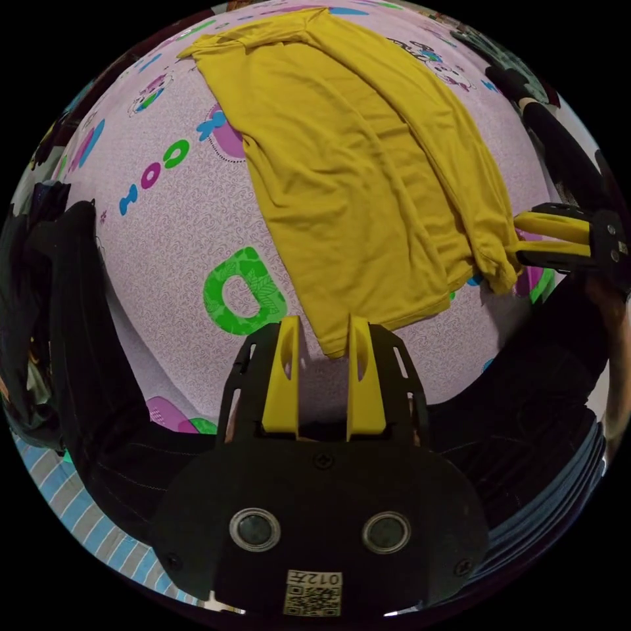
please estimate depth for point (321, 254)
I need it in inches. Looks like 6.4 inches.
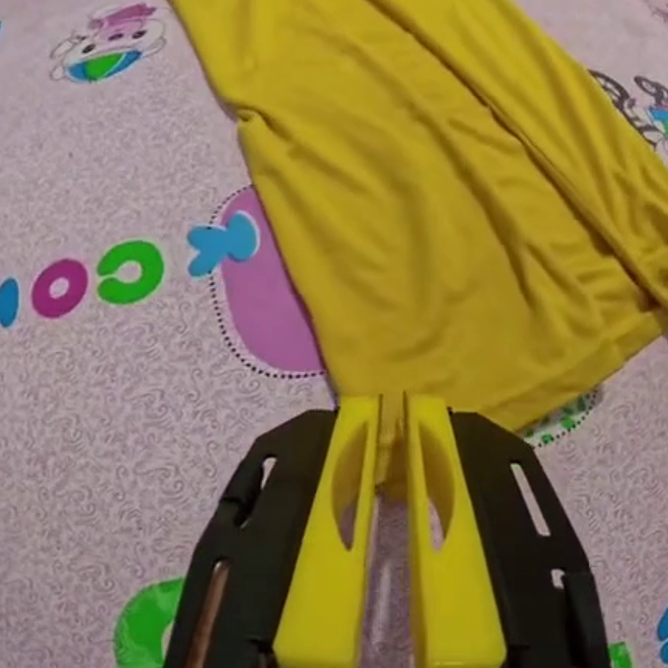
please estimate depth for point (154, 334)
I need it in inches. Looks like 8.6 inches.
